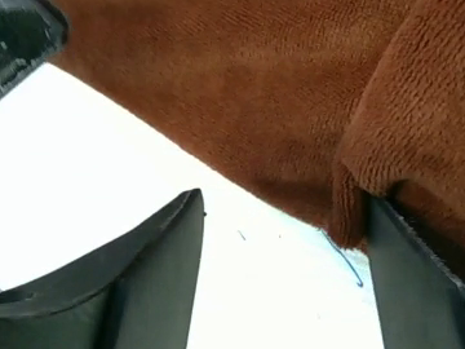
(1) Estimate how far from the lens the cloth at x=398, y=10 is.
Solution: Approx. 0.12 m
(2) Is the gripper pointing at the cloth tightly enough, meaning within 0.04 m? Answer yes or no.
Solution: No
